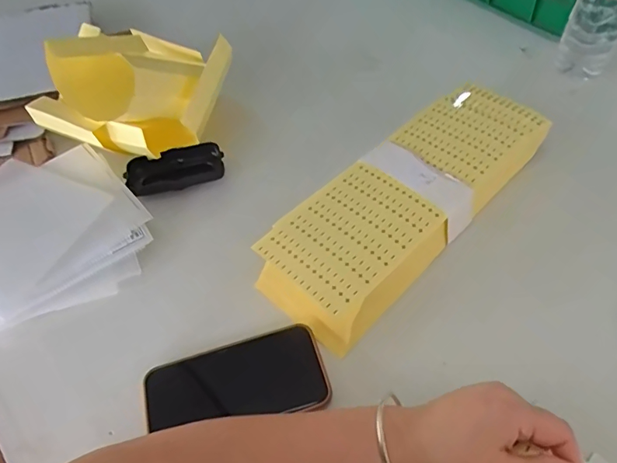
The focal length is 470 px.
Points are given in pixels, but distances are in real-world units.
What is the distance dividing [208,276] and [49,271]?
6.52 inches

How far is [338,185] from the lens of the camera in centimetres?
48.1

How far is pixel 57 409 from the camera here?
52.4cm

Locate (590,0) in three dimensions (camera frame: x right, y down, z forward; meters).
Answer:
(0.335, -0.275, 0.565)

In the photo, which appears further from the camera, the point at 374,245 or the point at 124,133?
the point at 124,133

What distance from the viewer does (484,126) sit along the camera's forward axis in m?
0.515

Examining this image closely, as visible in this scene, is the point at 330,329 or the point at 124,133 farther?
the point at 124,133

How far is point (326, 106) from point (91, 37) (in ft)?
0.979

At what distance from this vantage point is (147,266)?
494mm

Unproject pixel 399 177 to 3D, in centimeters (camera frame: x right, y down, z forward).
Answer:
(9.2, -5.5, 48.0)

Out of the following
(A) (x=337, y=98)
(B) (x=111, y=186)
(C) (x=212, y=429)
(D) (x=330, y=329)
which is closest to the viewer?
(C) (x=212, y=429)

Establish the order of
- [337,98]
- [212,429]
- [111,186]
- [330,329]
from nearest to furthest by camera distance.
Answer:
[212,429] < [330,329] < [111,186] < [337,98]

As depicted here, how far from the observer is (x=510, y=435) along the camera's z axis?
30.9cm

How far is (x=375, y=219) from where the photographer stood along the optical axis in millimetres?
454

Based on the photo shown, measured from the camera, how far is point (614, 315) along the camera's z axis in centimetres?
42.3

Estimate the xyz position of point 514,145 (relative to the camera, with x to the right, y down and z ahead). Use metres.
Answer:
(0.217, -0.091, 0.501)

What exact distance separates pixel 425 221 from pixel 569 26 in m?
0.356

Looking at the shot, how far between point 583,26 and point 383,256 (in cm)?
41.9

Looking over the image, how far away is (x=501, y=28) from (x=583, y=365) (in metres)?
0.562

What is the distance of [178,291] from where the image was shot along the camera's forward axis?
0.533m

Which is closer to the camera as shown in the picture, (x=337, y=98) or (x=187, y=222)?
(x=187, y=222)

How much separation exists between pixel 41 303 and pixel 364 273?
0.307 metres

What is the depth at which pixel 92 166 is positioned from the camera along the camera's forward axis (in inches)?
21.02
